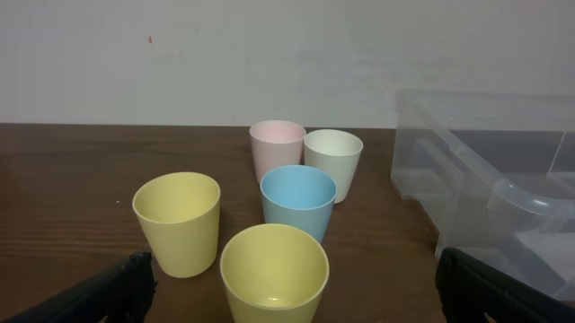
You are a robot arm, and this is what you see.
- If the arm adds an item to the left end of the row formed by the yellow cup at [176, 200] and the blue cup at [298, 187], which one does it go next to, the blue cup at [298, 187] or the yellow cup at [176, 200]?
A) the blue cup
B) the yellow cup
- B)
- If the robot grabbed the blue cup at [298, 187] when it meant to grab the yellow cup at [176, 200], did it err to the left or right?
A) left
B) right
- B)
